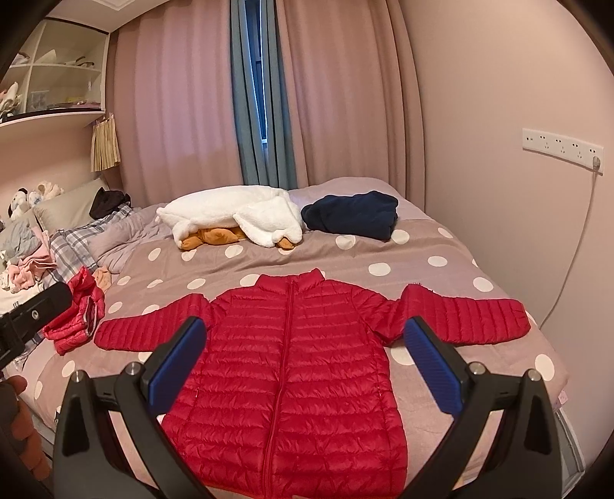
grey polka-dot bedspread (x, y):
(x=422, y=246)
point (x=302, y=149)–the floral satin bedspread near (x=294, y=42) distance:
Not in this picture.
